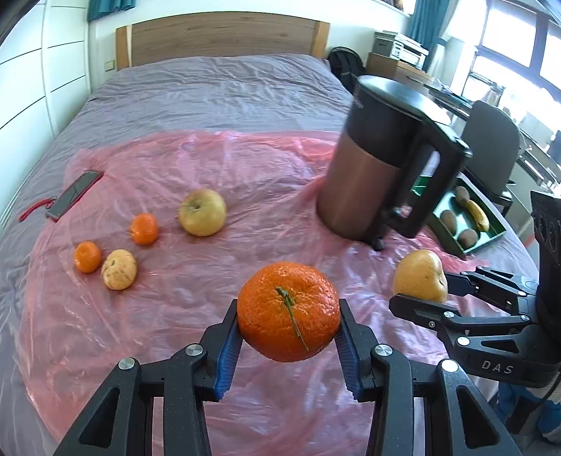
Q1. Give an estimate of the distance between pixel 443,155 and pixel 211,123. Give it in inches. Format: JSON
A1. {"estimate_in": 22.0}

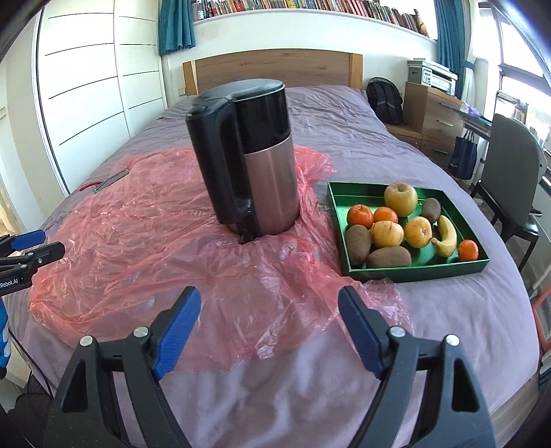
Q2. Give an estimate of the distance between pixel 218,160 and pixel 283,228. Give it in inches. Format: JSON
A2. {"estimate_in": 7.3}

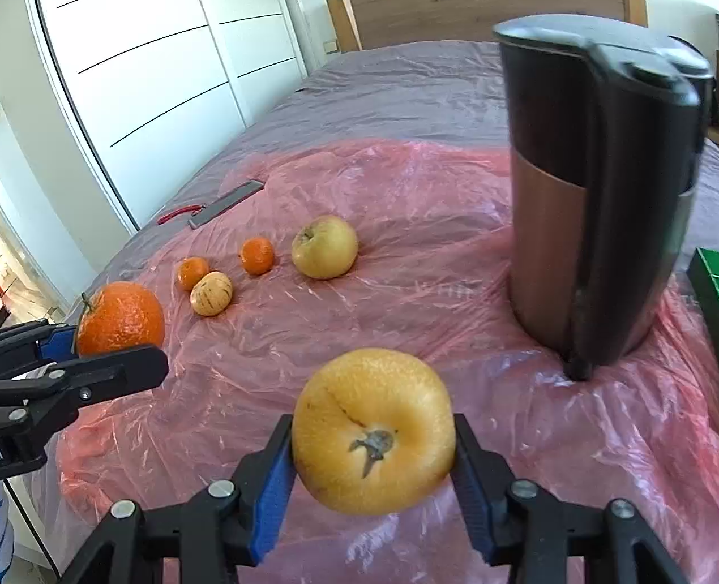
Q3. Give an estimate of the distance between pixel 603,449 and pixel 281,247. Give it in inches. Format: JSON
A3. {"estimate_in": 15.2}

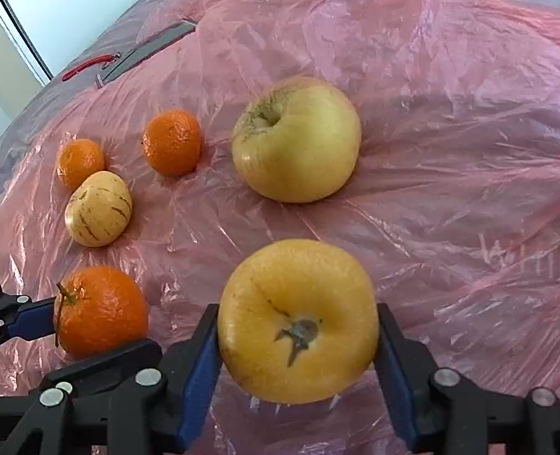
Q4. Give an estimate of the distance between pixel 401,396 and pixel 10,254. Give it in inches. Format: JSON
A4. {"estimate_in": 12.3}

